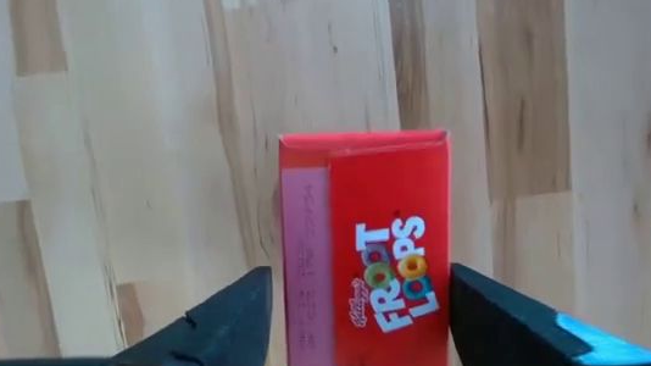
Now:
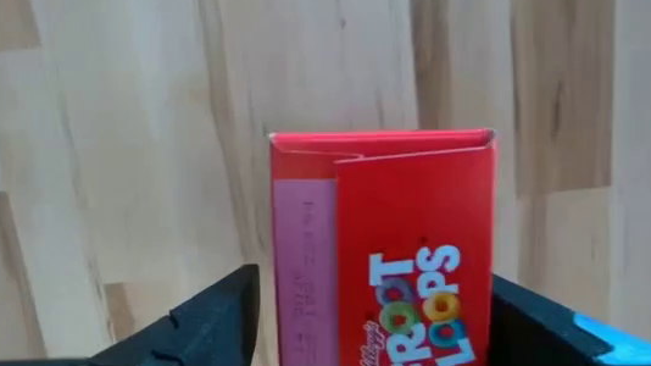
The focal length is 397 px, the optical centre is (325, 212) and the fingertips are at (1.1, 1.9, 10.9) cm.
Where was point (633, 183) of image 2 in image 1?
[590, 188]
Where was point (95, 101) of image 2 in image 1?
[115, 120]
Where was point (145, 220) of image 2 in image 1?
[157, 225]
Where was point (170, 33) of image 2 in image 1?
[183, 61]
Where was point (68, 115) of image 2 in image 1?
[90, 131]
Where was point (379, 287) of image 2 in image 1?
[364, 251]
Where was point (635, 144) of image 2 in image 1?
[591, 154]
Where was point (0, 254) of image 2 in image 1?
[21, 258]
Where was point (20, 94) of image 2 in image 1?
[46, 113]
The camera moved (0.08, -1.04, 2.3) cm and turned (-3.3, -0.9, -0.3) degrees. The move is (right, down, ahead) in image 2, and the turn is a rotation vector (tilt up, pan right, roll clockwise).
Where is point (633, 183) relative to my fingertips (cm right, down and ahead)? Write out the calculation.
In image 1: (590, 188)
Lens distortion: small
Without the rotation = (590, 188) rotated by (3.3, 0.9, 0.3) degrees = (601, 166)
Parallax in x = 601 − 633 = -32 px
Pixels from centre = 601 − 325 = 276 px
Depth = (focal length × move right − pixels from centre × move ahead) ÷ parallax = (397 × 0.08 − 276 × 2.3) ÷ (-32) = (31.76 − 634.8) ÷ (-32) = -603.04 ÷ (-32) = 18.8 cm
Right of the camera ≈ 14.8 cm
Down from the camera ≈ -1.4 cm
Offset = (right, down, depth) − fingertips = (14.8, -1.4, 18.8) − (1.1, 1.9, 10.9) = (13.7, -3.3, 7.9) cm
Between the fingers? no
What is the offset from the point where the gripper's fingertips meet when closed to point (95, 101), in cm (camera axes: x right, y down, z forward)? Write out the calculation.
In image 1: (115, 120)
Lens distortion: small
Without the rotation = (115, 120) rotated by (3.3, 0.9, 0.3) degrees = (120, 95)
Parallax in x = 120 − 95 = 25 px
Pixels from centre = 120 − 325 = -205 px
Depth = (focal length × move right − pixels from centre × move ahead) ÷ parallax = (397 × 0.08 − (-205) × 2.3) ÷ 25 = (31.76 − (-471.5)) ÷ 25 = 503.26 ÷ 25 = 20.1 cm
Right of the camera ≈ -11.8 cm
Down from the camera ≈ -5.7 cm
Offset = (right, down, depth) − fingertips = (-11.8, -5.7, 20.1) − (1.1, 1.9, 10.9) = (-12.9, -7.6, 9.2) cm
Between the fingers? no
